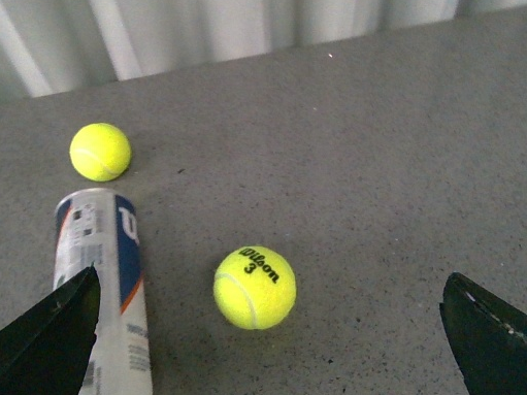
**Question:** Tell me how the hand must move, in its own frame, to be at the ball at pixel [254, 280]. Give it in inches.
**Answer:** Right: 0.4 in, down: 5.7 in, forward: 6.2 in.

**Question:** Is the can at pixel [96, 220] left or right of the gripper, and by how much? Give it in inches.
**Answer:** Left: 4.9 in.

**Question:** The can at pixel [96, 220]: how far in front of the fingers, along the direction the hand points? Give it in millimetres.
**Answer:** Roughly 217 mm.

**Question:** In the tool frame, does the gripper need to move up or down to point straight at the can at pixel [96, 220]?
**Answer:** Down.

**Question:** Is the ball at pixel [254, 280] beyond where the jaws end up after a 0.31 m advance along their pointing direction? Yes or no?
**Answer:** No.

